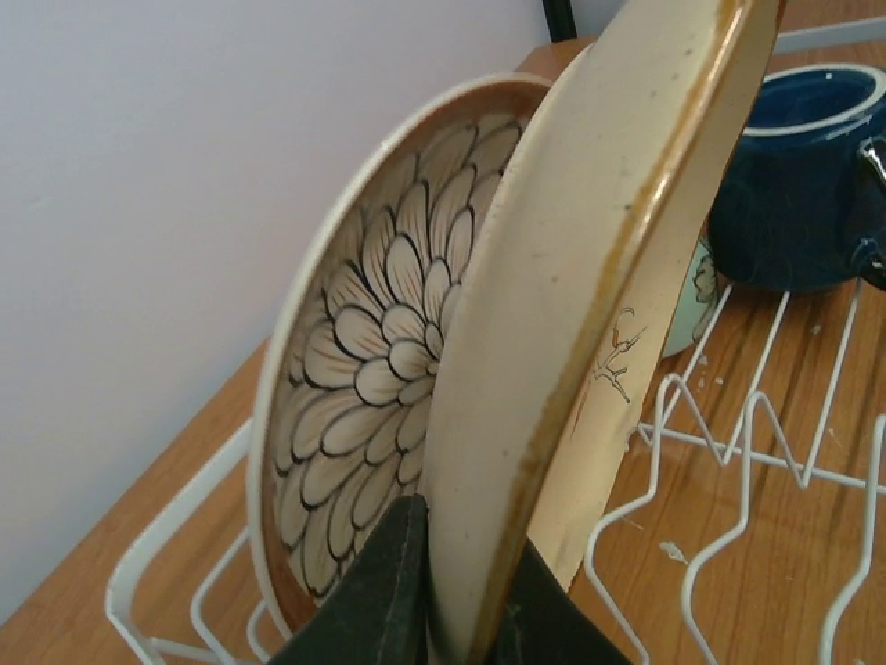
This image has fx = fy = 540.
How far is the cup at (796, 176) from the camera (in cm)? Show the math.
True span ≈ 11.4 cm
Endpoints: (796, 68), (796, 291)
Span in pixels = 291 - 68 = 223 px
Depth = focal length · true span / span in pixels = 540 · 11.4 / 223 = 27.6 cm
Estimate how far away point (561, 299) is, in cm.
6.0
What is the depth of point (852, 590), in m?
0.20
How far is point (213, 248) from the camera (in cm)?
46.3
